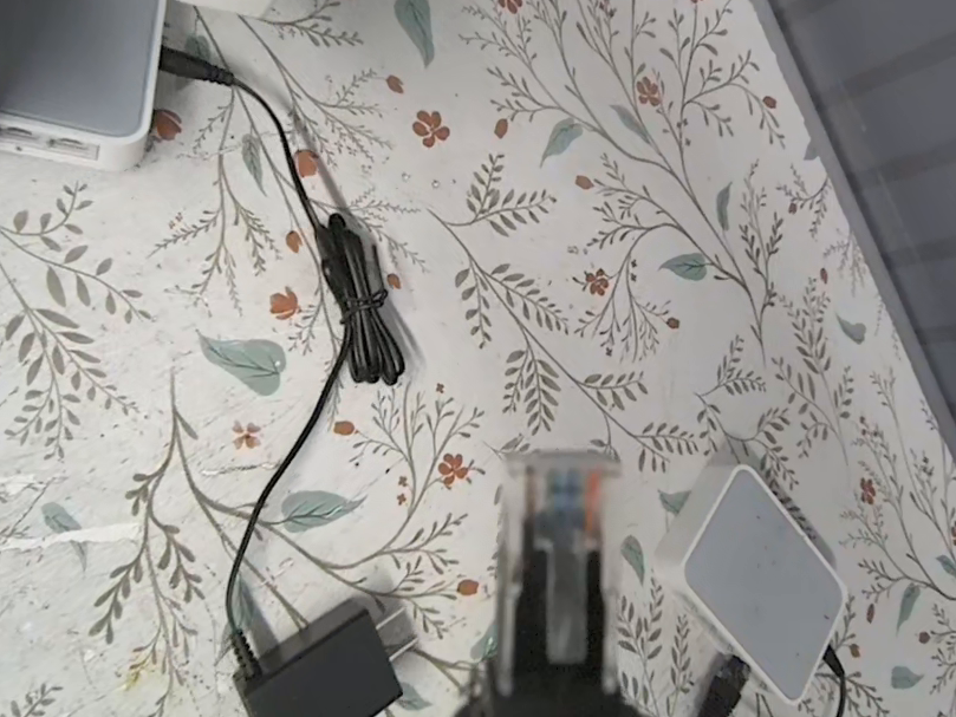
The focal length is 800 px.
bigger irl out of the plug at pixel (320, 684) and the smaller white box at pixel (737, 556): the smaller white box
Carrying the black power lead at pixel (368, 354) to the smaller white box at pixel (737, 556) means a horizontal move to the right in the frame.
If the robot picked up the smaller white box at pixel (737, 556), it would carry it to the plug by moving it to the left in the frame.
In this shot, the vertical image direction of the plug with respect to the black power lead is down.
